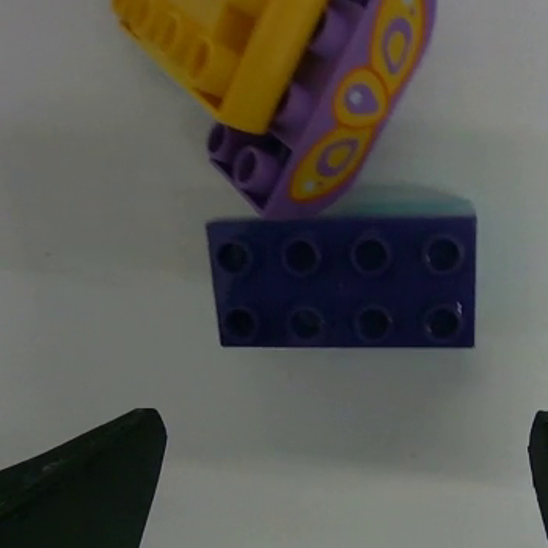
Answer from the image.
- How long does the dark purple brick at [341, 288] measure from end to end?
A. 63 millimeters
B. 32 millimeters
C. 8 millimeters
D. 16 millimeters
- A
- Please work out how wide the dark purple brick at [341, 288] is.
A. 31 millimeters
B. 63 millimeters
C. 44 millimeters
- A
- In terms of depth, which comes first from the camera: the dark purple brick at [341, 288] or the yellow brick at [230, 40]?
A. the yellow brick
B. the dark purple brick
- A
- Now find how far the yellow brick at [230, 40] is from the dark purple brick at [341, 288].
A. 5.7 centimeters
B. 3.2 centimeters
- A
